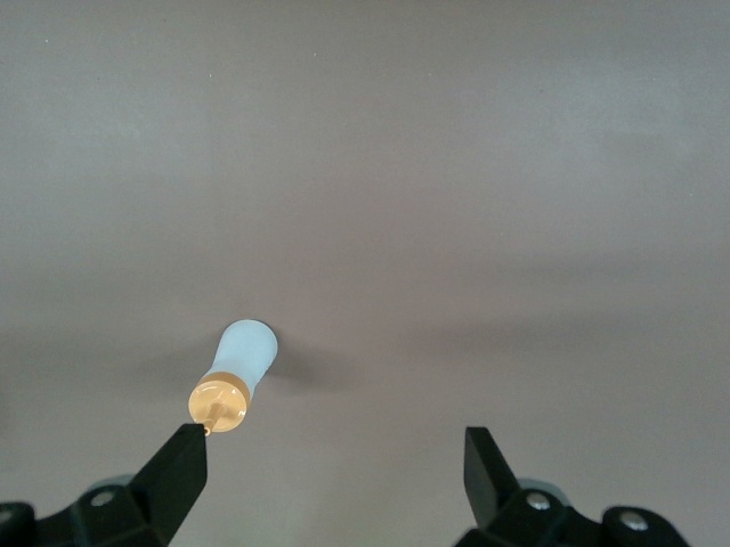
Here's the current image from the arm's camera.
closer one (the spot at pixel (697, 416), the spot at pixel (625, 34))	spot at pixel (625, 34)
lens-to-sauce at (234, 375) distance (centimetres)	42.1
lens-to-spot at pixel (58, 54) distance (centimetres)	47.8
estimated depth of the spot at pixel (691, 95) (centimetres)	51.5
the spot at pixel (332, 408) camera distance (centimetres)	58.2
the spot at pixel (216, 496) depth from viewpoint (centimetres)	60.5
